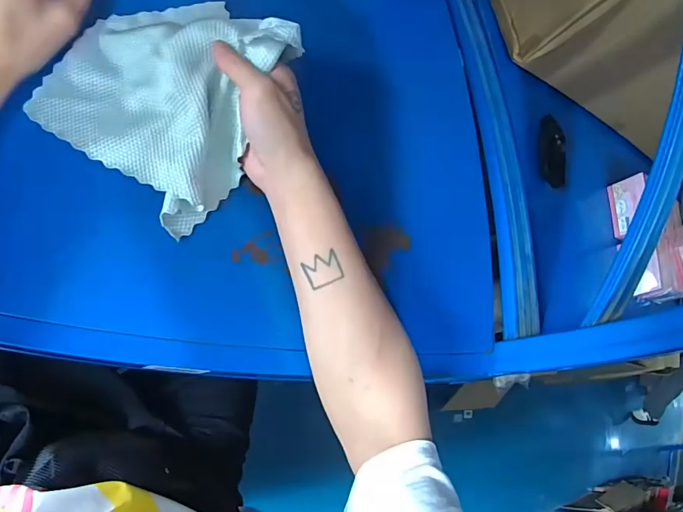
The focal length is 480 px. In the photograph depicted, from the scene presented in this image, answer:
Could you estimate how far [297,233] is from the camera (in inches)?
14.02

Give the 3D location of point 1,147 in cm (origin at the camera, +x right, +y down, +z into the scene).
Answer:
(-24.1, -7.7, 27.7)

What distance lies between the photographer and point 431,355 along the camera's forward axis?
1.568 ft

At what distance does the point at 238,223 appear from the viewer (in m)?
0.379

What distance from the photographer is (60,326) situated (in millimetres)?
288

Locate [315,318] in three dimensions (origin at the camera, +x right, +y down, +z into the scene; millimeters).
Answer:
(-19, 47, 365)

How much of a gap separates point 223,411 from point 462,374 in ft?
1.030

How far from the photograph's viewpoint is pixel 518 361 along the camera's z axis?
1.725ft

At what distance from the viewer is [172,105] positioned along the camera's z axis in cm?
33.3

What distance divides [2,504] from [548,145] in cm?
76.8

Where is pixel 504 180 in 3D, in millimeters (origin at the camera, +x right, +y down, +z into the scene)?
(208, -85, 574)

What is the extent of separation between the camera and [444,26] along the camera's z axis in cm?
61.2

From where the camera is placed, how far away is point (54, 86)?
1.009 feet

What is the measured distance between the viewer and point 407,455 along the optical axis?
34.2 cm
